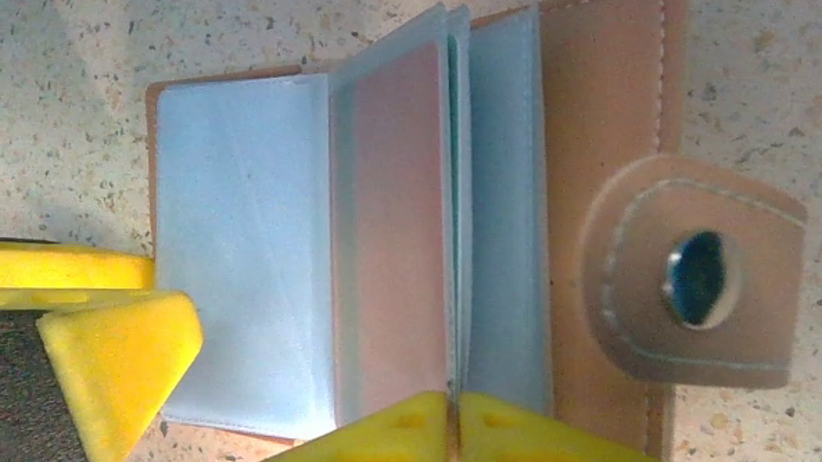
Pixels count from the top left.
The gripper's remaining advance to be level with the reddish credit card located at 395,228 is 36 mm.
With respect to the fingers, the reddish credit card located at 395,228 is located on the left.
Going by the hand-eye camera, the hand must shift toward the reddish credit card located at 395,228 up.
